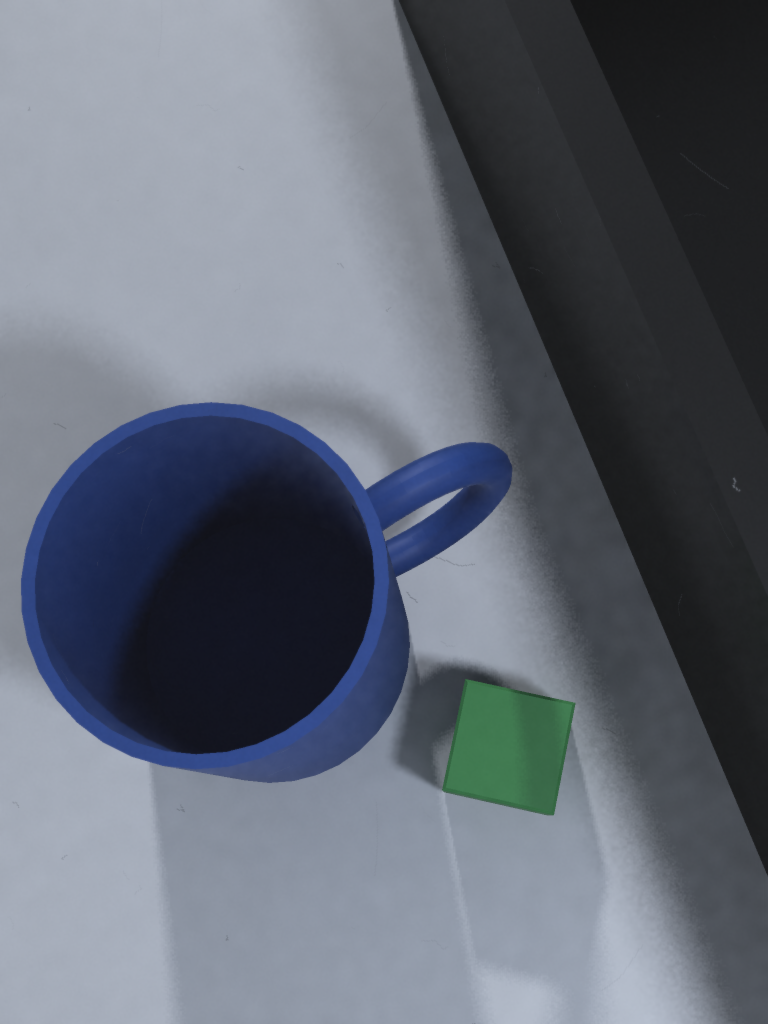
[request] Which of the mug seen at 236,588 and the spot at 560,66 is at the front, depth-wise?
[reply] the spot at 560,66
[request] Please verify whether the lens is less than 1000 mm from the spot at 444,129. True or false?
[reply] true
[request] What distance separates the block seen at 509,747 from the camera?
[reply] about 360 mm
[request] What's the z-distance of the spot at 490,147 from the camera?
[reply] about 382 mm
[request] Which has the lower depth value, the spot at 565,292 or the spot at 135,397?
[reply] the spot at 565,292
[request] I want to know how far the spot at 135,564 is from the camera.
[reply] about 367 mm
